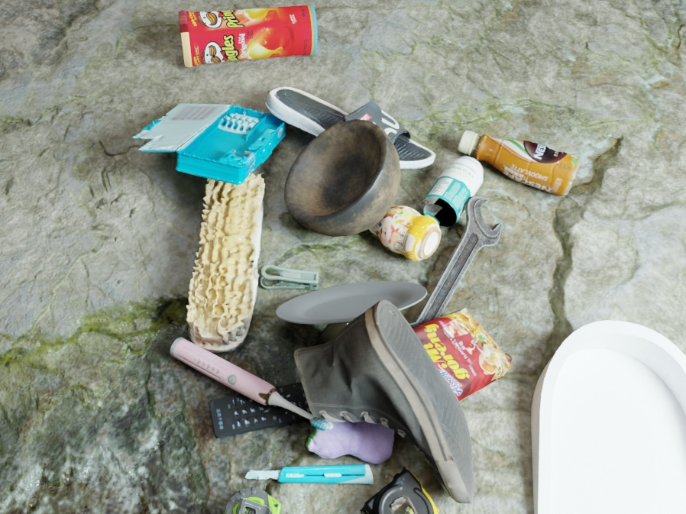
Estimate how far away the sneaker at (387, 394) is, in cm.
74.1
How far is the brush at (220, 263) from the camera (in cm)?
90.8
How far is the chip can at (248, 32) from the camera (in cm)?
112.8
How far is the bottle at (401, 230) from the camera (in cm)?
93.2
